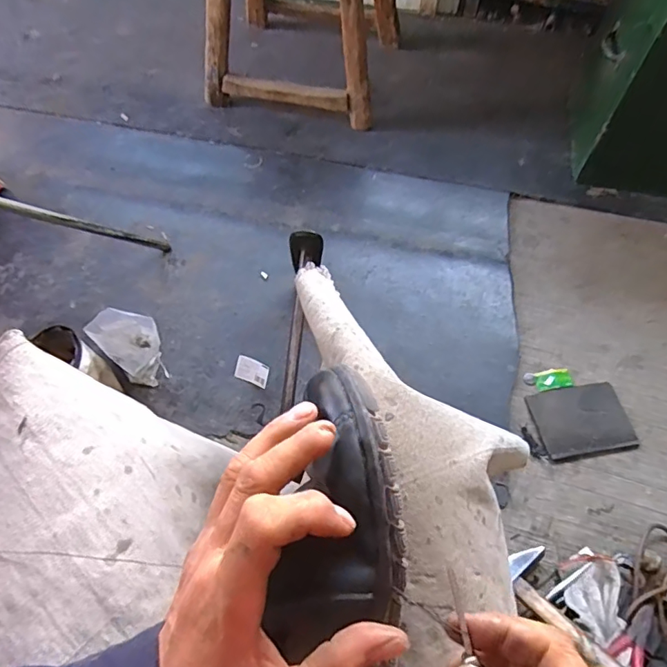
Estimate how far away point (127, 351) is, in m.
0.757
